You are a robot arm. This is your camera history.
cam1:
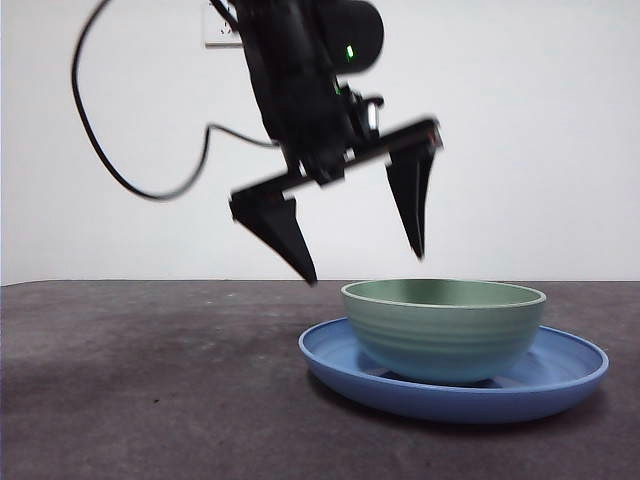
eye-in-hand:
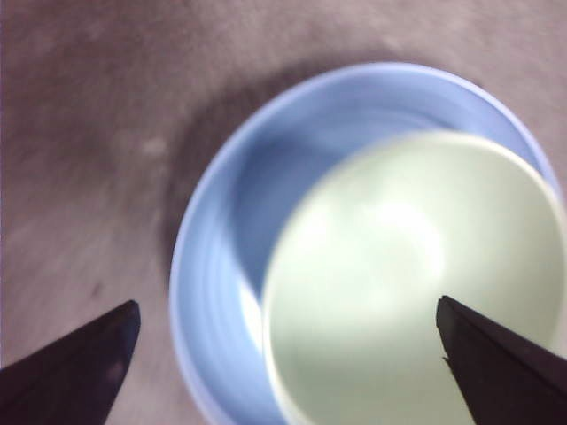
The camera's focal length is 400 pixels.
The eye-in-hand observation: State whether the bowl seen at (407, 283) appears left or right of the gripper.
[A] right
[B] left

[A] right

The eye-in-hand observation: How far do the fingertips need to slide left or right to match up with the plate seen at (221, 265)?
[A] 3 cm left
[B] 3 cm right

[A] 3 cm left

